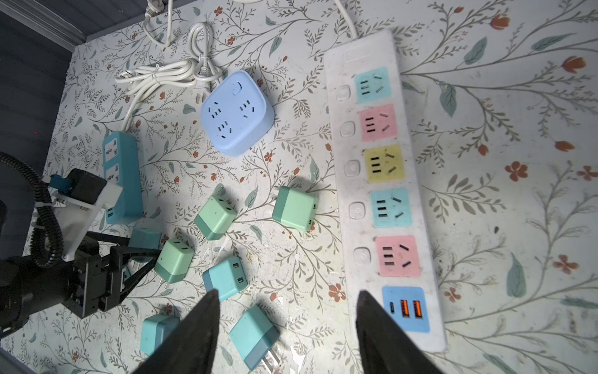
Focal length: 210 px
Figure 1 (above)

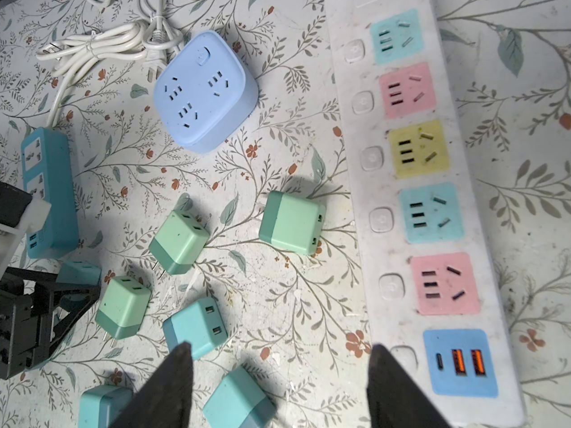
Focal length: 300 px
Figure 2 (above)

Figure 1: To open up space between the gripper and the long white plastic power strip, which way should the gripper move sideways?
Left.
